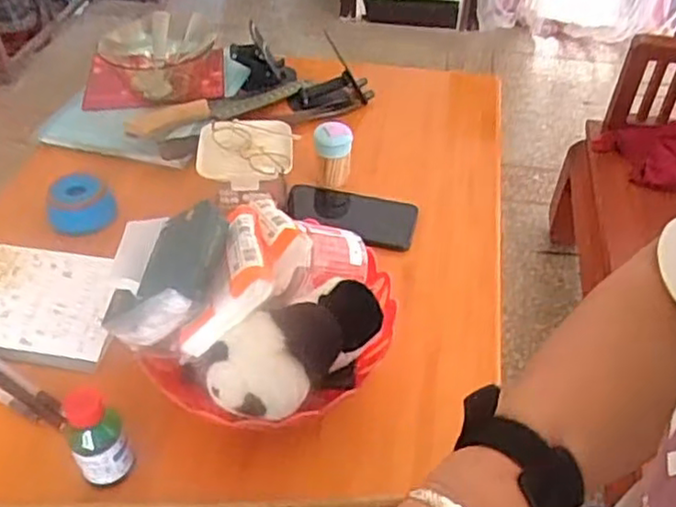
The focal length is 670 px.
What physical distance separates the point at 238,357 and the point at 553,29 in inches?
93.41

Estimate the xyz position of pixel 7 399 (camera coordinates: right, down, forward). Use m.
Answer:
(-0.311, 0.137, 0.636)

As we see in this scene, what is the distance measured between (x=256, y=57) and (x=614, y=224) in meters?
0.96

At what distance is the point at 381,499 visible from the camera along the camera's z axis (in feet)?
1.82

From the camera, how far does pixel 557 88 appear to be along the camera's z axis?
2.29 meters

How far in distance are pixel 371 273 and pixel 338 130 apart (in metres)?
0.25

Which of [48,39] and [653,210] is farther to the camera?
[48,39]

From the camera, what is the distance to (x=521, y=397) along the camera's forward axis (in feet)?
1.14

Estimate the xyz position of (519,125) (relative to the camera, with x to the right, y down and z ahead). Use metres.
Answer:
(0.583, -0.412, 2.167)

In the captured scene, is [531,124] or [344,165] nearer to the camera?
[344,165]

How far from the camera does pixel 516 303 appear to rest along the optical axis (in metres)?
1.64

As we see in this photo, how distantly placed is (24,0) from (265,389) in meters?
2.46

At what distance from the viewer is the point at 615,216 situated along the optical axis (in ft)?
5.08

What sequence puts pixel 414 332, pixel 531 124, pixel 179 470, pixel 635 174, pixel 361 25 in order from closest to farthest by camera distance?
pixel 179 470
pixel 414 332
pixel 635 174
pixel 531 124
pixel 361 25

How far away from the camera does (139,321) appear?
0.55 meters

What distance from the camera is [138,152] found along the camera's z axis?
2.923ft

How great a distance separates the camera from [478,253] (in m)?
0.84

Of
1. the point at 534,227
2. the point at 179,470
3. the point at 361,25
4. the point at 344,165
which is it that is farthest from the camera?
the point at 361,25

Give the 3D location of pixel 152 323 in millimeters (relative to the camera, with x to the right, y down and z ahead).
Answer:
(-151, 57, 550)

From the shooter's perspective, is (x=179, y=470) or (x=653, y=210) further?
(x=653, y=210)

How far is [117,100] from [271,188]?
13.57 inches

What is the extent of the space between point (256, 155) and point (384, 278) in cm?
24.9

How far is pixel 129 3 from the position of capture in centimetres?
270.0
